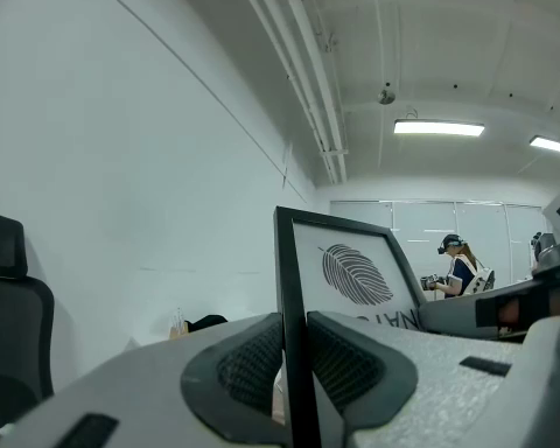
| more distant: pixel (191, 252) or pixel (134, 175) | pixel (191, 252) |
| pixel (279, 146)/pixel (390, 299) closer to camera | pixel (390, 299) |
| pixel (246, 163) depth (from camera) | 1.41 m |
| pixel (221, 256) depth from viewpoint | 1.15 m |
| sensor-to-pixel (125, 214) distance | 0.62 m |
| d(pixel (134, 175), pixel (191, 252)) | 0.50 m |
